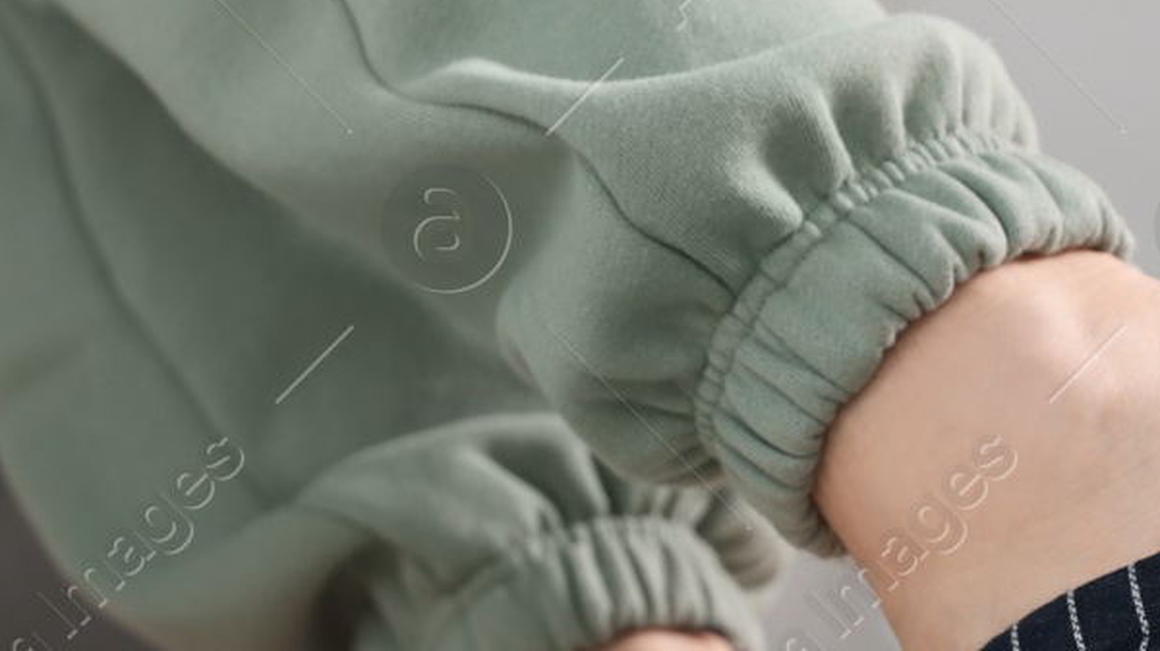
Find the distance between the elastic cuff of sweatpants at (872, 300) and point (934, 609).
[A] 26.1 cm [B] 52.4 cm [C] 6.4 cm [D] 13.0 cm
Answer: C
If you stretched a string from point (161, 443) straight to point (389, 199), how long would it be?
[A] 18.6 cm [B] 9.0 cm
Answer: A
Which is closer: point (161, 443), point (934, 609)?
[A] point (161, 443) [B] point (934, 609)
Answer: B
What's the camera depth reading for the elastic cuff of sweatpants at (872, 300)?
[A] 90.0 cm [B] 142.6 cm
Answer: A
